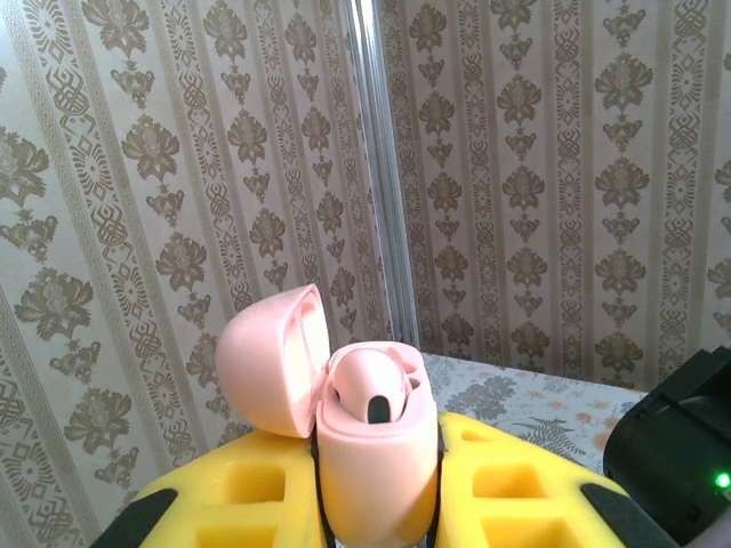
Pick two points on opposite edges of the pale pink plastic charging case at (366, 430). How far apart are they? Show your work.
Actual span ~ 4.5 cm
Edges: (261, 301), (432, 511)
Apparent span = sqrt((432 - 261)**2 + (511 - 301)**2) = 271 px
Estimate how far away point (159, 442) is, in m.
0.534
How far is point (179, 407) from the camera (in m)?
0.552
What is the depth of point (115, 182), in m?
0.477
